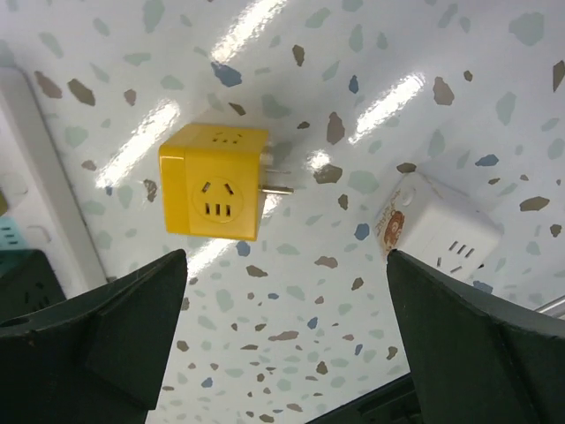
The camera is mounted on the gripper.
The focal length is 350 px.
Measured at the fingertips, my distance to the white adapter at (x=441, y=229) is 11.7 cm.
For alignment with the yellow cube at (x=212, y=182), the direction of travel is left.
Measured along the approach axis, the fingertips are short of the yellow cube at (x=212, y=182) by 6.3 cm.
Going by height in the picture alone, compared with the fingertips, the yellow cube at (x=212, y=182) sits higher.
